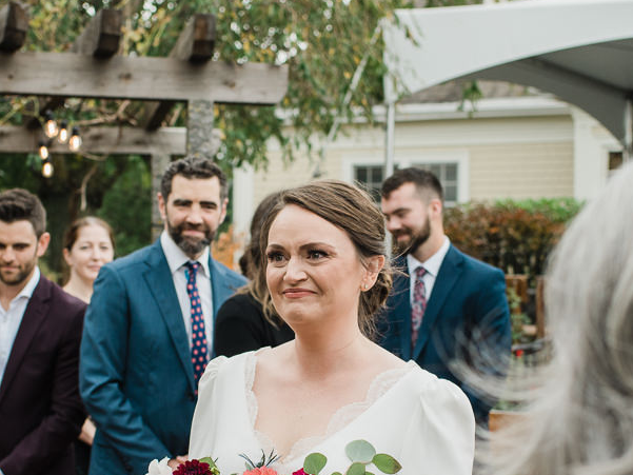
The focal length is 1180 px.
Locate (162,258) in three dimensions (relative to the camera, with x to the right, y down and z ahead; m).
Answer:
(-0.63, 0.09, 4.82)

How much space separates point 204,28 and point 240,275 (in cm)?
322

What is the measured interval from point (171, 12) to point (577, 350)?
1233 cm

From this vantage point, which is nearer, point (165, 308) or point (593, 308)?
point (593, 308)

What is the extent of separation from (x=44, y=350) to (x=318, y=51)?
841 centimetres

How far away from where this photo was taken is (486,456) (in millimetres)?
1319

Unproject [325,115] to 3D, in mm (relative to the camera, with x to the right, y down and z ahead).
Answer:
(105, -1405, 13895)

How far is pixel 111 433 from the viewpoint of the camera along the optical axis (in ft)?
14.7

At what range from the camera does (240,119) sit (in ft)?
48.2

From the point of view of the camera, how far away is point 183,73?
858 cm

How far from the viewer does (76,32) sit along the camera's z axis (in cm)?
1411

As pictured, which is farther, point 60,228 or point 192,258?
point 60,228

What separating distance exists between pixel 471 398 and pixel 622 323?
3.78 metres

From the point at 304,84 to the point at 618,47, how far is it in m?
5.38

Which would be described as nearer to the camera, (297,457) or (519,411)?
(519,411)

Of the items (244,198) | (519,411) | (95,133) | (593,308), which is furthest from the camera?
(244,198)

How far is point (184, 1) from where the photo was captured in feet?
44.4

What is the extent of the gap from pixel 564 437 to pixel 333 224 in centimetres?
191

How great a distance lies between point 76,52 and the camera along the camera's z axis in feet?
27.9

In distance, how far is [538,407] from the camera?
1.17 metres

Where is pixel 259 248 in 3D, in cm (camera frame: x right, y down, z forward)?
(-18, 4, 381)

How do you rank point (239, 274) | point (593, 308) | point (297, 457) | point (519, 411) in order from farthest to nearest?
point (239, 274) → point (297, 457) → point (519, 411) → point (593, 308)

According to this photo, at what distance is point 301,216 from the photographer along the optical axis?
3027mm
